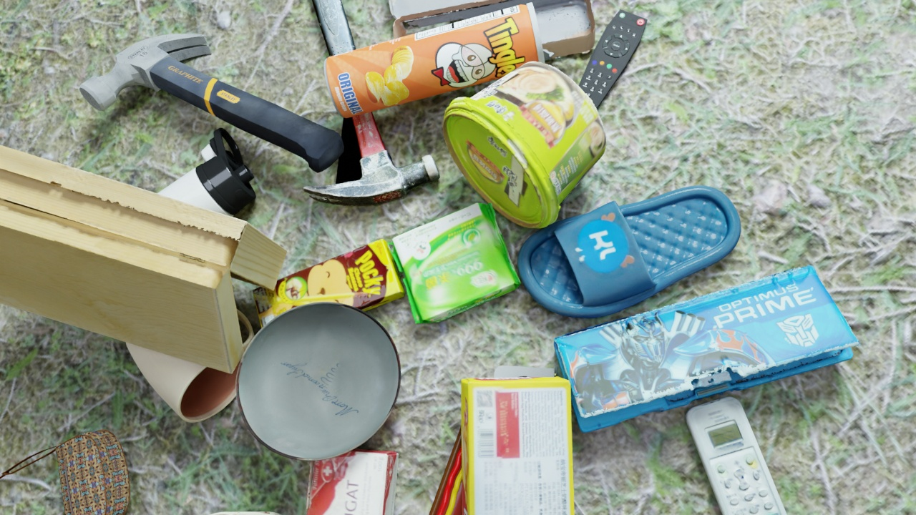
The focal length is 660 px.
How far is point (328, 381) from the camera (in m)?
0.602
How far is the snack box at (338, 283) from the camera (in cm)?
67.5
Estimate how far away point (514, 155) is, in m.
0.574
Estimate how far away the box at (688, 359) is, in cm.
58.5
